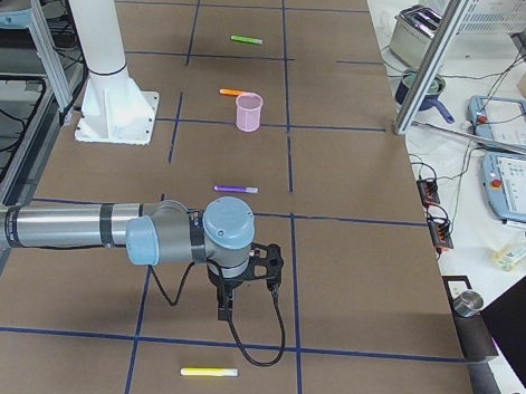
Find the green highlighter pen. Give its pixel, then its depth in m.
(239, 38), 1.778 m
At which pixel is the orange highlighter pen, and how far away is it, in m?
(222, 90), 1.573 m
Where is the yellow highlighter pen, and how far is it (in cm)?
(218, 372), 97.0 cm
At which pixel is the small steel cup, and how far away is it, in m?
(468, 304), 1.090 m
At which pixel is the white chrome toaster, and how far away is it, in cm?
(414, 29), 174.5 cm
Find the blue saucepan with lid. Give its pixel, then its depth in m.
(430, 98), 1.615 m
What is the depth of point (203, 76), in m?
1.631
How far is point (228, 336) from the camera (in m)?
1.029
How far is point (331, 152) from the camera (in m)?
1.398
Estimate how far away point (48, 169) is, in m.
1.346
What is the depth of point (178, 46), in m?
1.764
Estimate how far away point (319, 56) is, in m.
1.713
